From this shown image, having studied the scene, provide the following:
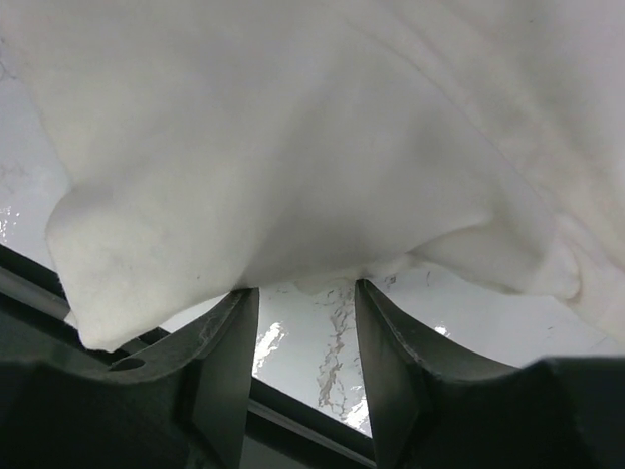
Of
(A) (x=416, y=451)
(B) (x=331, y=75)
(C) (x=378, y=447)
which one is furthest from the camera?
(B) (x=331, y=75)

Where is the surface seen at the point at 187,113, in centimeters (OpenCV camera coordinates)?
(-4.1, -4.0, 12.8)

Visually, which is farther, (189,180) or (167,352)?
(189,180)

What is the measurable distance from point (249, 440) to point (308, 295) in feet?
0.29

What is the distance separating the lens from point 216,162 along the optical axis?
0.13m

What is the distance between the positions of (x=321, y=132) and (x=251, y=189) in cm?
3.0

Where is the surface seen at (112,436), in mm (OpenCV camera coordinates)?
(-24, 24, 46)

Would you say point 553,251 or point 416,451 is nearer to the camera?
point 416,451

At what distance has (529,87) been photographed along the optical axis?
0.12 meters

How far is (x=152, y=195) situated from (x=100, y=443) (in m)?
0.10

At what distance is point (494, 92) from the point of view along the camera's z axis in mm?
119

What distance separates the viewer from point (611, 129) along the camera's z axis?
12.1 centimetres

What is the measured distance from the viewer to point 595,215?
13.1 centimetres

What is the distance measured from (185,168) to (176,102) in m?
0.02

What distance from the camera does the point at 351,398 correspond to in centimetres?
17.6

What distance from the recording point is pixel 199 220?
0.14 metres

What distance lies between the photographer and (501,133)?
0.406ft

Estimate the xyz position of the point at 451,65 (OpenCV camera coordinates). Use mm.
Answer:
(42, -50, 117)

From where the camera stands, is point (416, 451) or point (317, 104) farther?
point (317, 104)

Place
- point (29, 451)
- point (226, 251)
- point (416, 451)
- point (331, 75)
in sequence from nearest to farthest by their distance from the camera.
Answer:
point (29, 451) → point (416, 451) → point (331, 75) → point (226, 251)

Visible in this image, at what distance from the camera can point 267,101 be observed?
124mm

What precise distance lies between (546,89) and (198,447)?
0.433 feet
